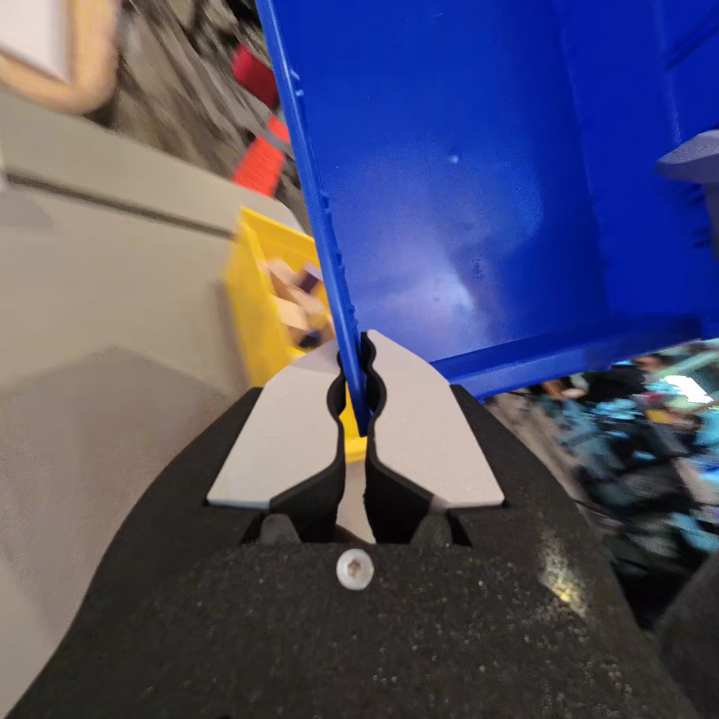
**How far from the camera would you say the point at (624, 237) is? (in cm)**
19.4 cm

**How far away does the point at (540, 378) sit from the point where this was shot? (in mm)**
154 mm

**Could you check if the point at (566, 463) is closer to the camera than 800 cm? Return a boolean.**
true

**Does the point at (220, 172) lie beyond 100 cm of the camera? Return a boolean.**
true

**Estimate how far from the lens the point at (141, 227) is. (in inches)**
14.7 in

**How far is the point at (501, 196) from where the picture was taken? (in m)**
0.197 m

